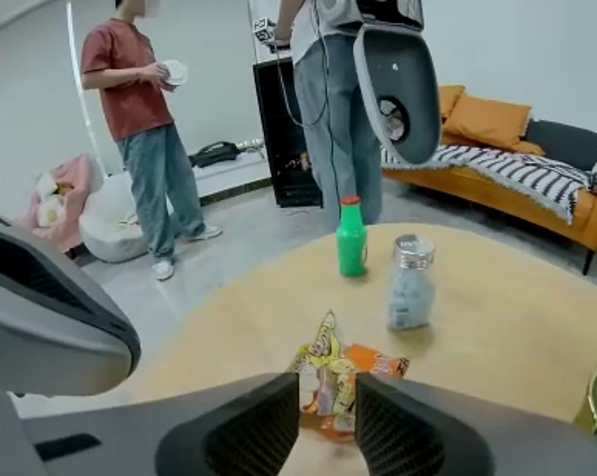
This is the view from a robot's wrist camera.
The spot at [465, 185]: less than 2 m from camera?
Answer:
yes
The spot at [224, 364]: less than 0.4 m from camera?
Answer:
yes
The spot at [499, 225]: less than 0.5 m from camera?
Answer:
no
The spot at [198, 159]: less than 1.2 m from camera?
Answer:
no
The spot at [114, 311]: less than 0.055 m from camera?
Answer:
no
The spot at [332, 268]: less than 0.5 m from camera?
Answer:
yes
